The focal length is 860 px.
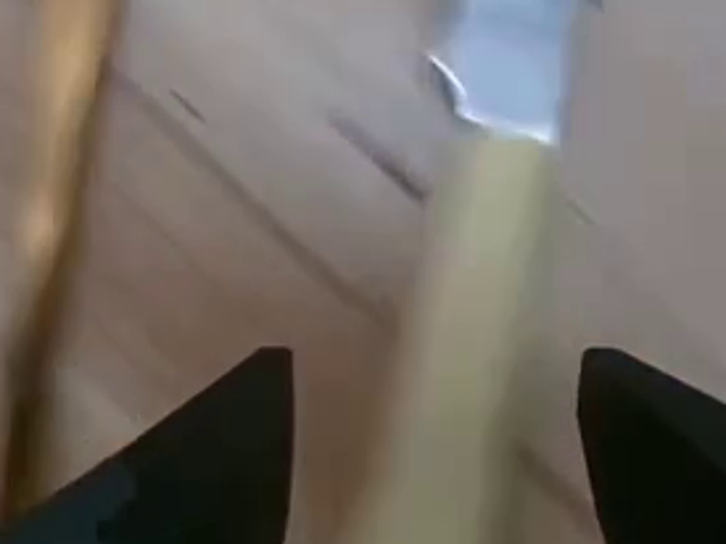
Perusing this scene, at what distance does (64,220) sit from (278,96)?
0.035 meters

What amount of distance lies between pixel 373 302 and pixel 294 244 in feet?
0.045

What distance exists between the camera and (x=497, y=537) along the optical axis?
4.70 inches

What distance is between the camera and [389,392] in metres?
0.120

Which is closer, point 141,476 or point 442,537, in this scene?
point 141,476

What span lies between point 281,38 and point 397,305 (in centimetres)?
4.1

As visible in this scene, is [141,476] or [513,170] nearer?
[141,476]

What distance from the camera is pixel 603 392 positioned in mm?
95

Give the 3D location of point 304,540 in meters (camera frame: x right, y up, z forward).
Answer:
(-0.008, -0.037, 0.120)

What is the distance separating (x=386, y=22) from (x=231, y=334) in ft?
0.160

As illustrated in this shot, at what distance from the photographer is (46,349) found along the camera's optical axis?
12.0 cm

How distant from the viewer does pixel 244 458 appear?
0.077m

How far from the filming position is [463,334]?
0.119 meters

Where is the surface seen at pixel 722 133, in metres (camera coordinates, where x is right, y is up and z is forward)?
(0.050, 0.019, 0.119)

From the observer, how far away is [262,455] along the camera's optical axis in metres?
0.083

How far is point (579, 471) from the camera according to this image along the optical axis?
4.69 inches

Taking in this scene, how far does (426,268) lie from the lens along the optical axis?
0.392 ft

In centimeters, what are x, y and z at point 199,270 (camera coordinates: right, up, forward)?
(-2.3, 0.0, 12.0)

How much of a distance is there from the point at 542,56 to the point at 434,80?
1.6cm

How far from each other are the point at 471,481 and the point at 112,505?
0.210 feet

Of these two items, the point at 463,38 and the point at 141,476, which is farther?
the point at 463,38
